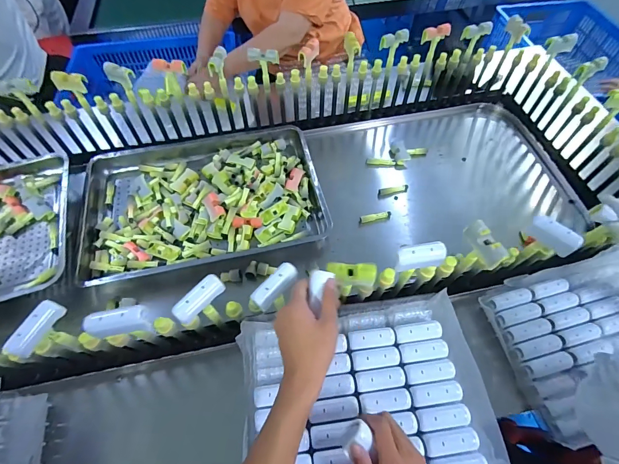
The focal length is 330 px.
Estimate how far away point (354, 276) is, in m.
0.49
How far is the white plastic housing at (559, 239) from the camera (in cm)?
54.3
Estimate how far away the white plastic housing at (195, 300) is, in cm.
48.5
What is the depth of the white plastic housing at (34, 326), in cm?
46.2
